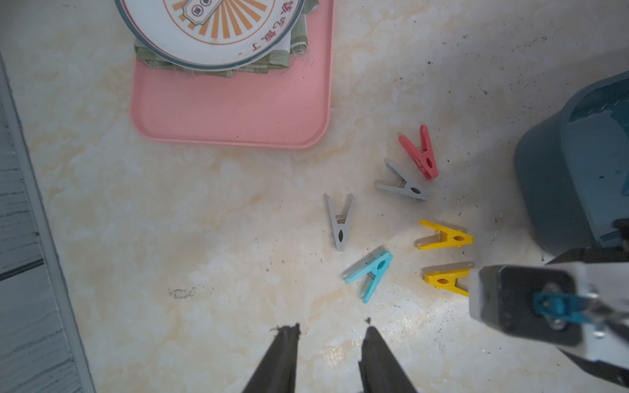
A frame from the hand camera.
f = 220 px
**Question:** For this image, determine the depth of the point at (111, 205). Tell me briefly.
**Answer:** In this image, the depth of the point at (111, 205) is roughly 25 centimetres.

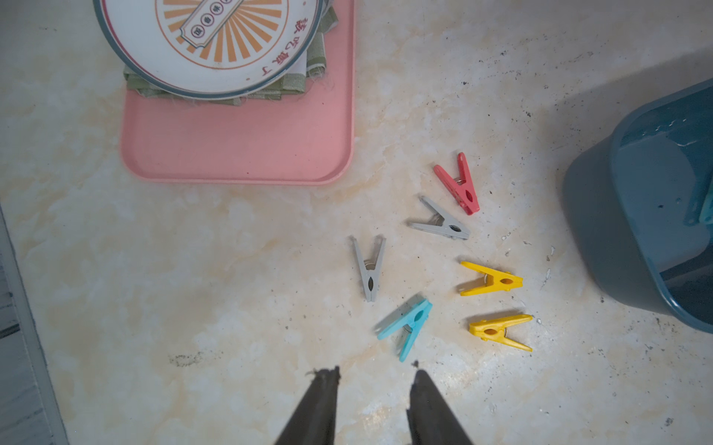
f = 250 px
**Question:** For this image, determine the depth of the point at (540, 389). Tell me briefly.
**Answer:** In this image, the depth of the point at (540, 389) is roughly 23 centimetres.

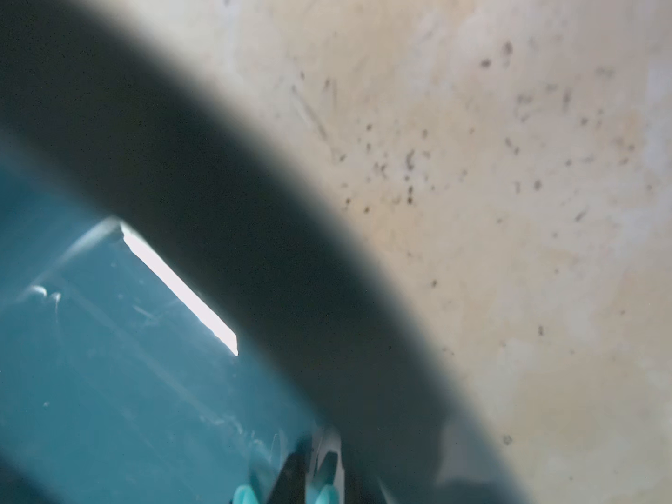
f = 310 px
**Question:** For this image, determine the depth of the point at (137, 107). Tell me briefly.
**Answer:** In this image, the depth of the point at (137, 107) is roughly 7 centimetres.

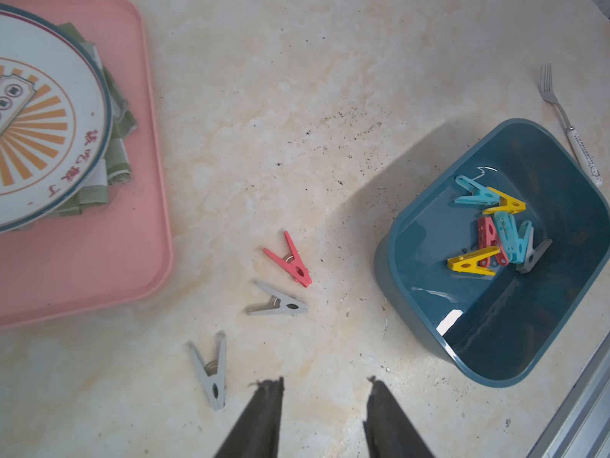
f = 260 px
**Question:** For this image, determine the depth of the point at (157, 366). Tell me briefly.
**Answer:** In this image, the depth of the point at (157, 366) is roughly 22 centimetres.

